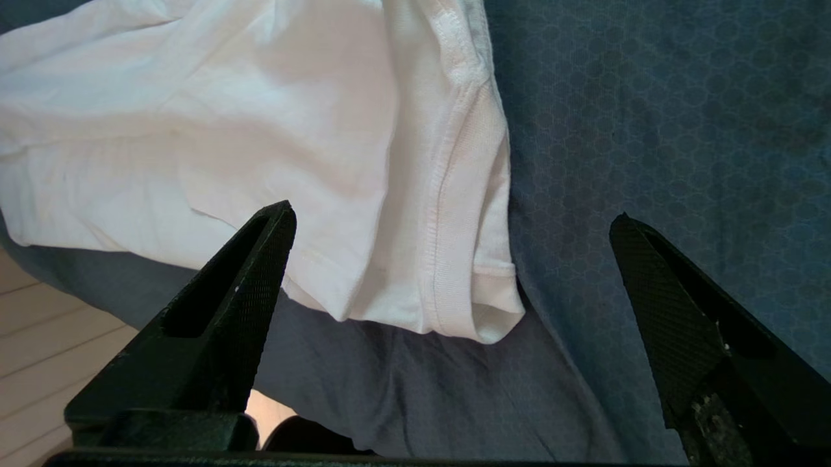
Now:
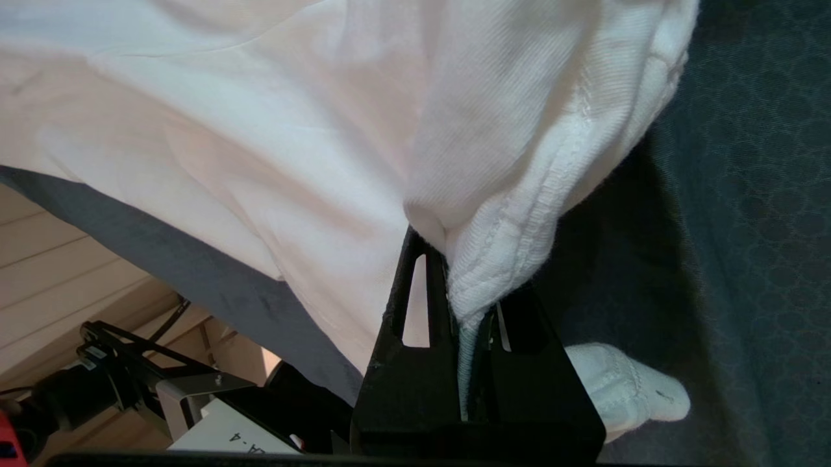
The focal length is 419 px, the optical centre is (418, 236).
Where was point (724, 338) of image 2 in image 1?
[544, 285]
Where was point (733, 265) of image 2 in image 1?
[538, 237]
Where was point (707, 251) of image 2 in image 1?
[521, 229]
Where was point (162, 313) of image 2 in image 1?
hidden
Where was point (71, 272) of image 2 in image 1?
[73, 377]
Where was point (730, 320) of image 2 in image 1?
[544, 272]
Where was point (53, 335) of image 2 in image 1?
[46, 446]
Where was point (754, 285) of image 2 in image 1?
[553, 248]
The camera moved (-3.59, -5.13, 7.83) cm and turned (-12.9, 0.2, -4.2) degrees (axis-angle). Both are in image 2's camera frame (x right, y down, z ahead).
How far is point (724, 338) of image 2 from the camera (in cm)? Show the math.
Same point in image 1: (544, 285)
Lens distortion: small
Corrected for the turn = (544, 285) rotated by (12.9, -0.2, 4.2) degrees = (542, 199)
Disparity in x = 542 - 724 = -182 px
Pixels from centre = 542 - 418 = 124 px
Depth = (focal length × move right - pixels from centre × move ahead) / disparity = (419 × (-3.59) - 124 × 7.83) / (-182) = (-1504.21 - 970.92) / (-182) = -2475.13 / (-182) = 13.6 cm
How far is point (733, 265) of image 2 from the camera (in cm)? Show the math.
Same point in image 1: (538, 237)
Lens distortion: small
Corrected for the turn = (538, 237) rotated by (12.9, -0.2, 4.2) degrees = (542, 150)
Disparity in x = 542 - 733 = -191 px
Pixels from centre = 542 - 418 = 124 px
Depth = (focal length × move right - pixels from centre × move ahead) / disparity = (419 × (-3.59) - 124 × 7.83) / (-191) = (-1504.21 - 970.92) / (-191) = -2475.13 / (-191) = 13.0 cm
